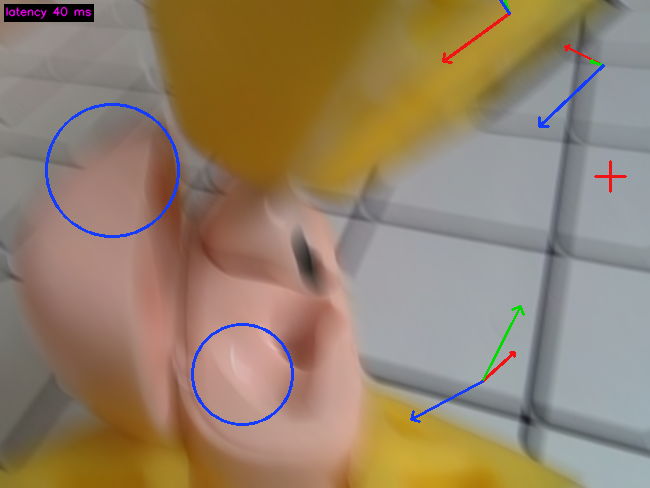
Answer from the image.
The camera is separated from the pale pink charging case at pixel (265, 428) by 7 cm.
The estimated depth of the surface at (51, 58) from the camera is 55 cm.
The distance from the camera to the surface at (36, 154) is 45 cm.
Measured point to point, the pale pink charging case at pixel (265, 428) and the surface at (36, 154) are 43 cm apart.
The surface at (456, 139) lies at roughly 42 cm from the camera.
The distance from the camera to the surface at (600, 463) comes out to 27 cm.
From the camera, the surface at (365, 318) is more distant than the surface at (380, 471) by 26 cm.
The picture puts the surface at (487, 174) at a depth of 39 cm.
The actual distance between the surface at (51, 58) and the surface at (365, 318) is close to 39 cm.
